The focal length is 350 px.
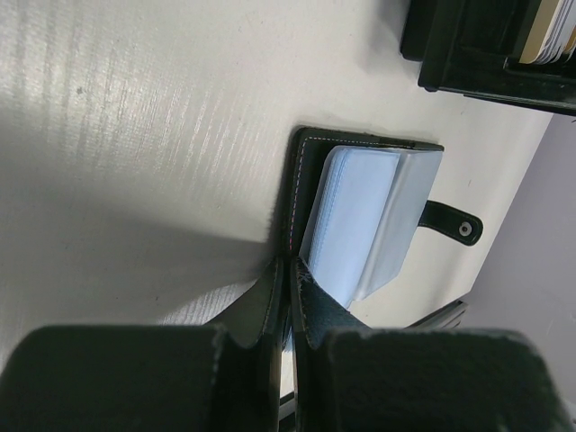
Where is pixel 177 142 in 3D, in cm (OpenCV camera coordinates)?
(-3.0, -2.1, 9.3)

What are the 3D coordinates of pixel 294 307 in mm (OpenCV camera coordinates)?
(1, 22, 90)

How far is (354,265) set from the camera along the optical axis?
0.176 metres

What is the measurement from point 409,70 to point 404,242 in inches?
4.17

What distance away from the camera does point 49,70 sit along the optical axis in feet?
0.218

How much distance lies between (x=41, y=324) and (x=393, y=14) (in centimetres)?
16.1

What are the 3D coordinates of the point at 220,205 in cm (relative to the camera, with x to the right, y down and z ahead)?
(-2.2, -0.5, 11.3)

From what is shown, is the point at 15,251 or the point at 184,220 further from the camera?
the point at 184,220

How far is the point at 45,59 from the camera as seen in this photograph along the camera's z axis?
65 mm

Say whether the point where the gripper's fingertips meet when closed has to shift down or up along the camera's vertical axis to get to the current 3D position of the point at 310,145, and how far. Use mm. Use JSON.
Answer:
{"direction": "up", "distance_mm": 44}

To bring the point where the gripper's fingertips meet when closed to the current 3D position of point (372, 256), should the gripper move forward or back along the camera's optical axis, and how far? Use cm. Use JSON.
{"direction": "forward", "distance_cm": 4.2}

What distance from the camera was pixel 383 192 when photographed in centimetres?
16.9

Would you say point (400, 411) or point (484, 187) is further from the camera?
point (484, 187)

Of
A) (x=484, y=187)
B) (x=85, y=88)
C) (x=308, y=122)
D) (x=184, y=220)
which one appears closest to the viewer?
(x=85, y=88)

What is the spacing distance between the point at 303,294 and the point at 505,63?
0.100 meters

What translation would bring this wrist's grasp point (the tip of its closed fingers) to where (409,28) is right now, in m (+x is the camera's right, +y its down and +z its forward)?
(0.053, -0.101, 0.001)

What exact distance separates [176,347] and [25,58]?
0.209 ft

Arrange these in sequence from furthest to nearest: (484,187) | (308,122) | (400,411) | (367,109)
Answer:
1. (484,187)
2. (367,109)
3. (308,122)
4. (400,411)

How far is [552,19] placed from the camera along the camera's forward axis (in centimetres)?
10.6

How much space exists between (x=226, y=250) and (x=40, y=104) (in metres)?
0.070

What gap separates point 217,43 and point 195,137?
0.025m

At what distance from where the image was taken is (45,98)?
6.8 centimetres

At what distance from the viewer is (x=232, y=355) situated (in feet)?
0.128

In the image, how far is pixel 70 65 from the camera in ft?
0.225

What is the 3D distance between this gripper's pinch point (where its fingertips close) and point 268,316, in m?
0.066

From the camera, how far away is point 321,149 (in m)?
0.131
